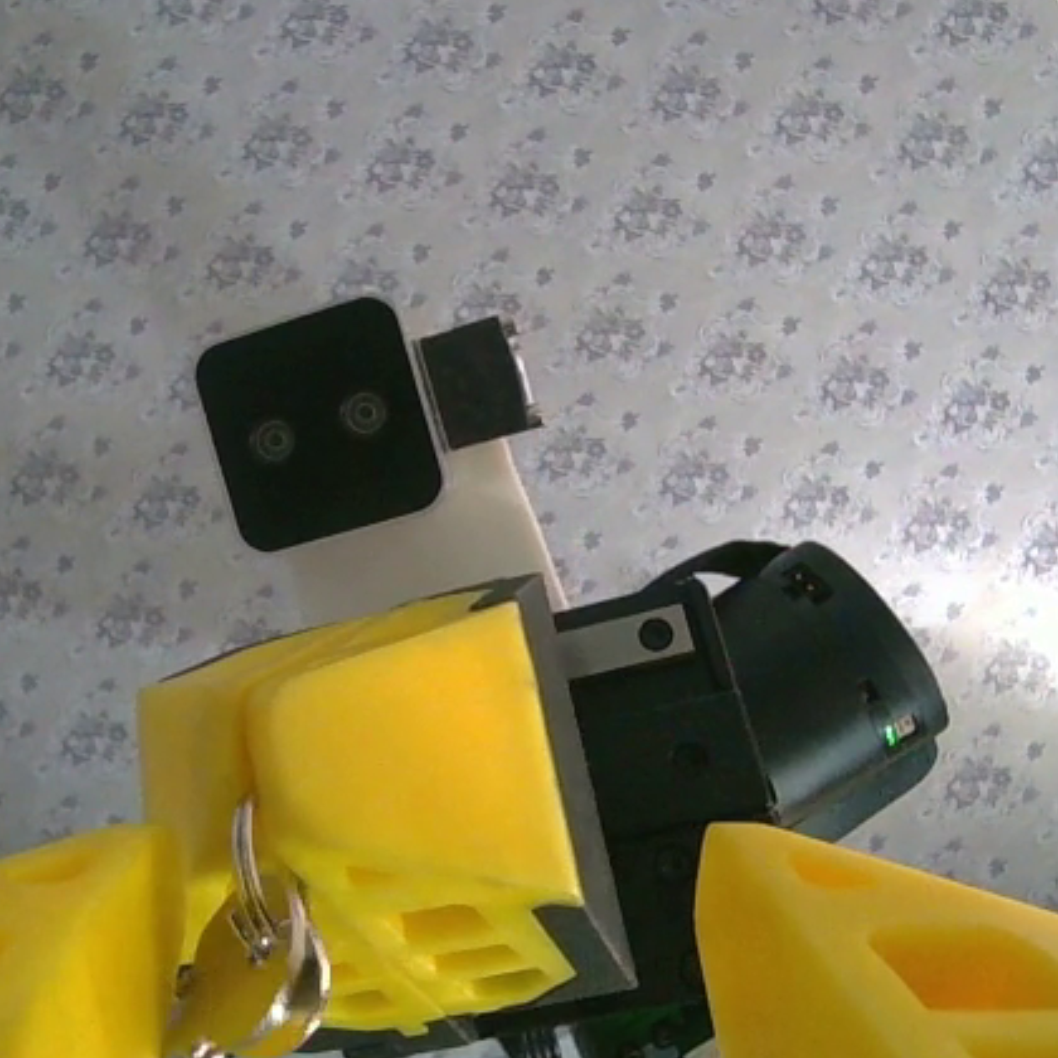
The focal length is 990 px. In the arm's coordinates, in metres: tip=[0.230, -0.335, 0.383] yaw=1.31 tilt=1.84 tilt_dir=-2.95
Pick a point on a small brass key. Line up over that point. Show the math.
Small brass key: pixel (245, 981)
Spot straight below the gripper: (432, 884)
Offset right in the picture ≈ -0.004 m
Offset up in the picture ≈ -0.006 m
Picture right, in the arm's axes = (cos(yaw), sin(yaw)) = (cos(1.31), sin(1.31)) = (0.258, 0.966)
Picture up, in the arm's axes = (-sin(yaw), cos(yaw)) = (-0.966, 0.258)
Move = offset right * picture right + offset up * picture up = -0.004 * (0.258, 0.966) + (-0.006) * (-0.966, 0.258) = (0.005, -0.005) m
Goal = tip + move = (0.230, -0.335) + (0.005, -0.005) = (0.235, -0.340) m
Length of the move = sqrt(0.005^2 + (-0.005)^2) = 0.007 m
Lined up to begin with (within 0.02 m)? 0.007 < 0.02, so yes
